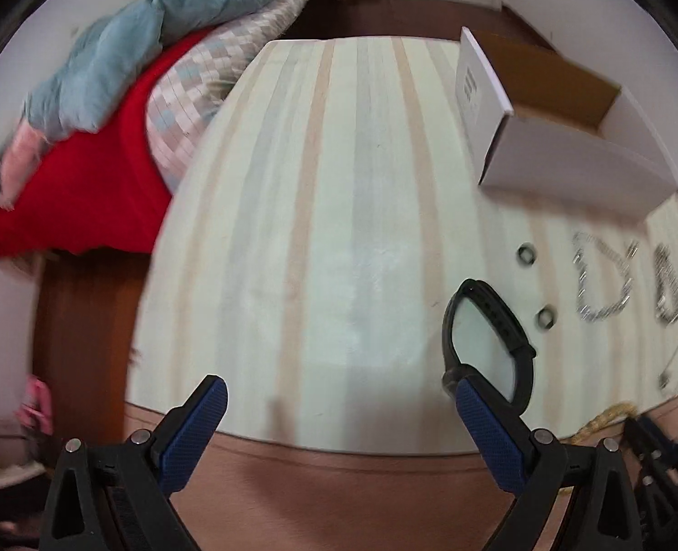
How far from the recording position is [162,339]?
0.570 feet

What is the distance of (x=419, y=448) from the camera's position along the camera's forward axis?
0.13 meters

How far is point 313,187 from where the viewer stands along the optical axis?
19.0 cm

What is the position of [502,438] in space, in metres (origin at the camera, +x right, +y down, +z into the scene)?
(0.051, 0.049, 0.064)

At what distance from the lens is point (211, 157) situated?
222 millimetres

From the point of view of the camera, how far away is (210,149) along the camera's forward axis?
22.7cm

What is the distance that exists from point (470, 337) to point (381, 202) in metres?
0.10

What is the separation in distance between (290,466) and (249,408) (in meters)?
0.04

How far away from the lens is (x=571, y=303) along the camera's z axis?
0.442 ft

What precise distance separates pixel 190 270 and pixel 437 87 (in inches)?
10.57

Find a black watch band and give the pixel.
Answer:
[489,333]

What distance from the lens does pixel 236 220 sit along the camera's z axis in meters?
0.19

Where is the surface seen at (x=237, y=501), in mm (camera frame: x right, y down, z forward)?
(-67, 147, 129)

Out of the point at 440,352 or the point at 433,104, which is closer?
the point at 440,352

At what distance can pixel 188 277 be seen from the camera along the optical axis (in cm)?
18.5

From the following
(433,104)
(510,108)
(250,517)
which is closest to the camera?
(510,108)

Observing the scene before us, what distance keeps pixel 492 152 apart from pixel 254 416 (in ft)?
0.71
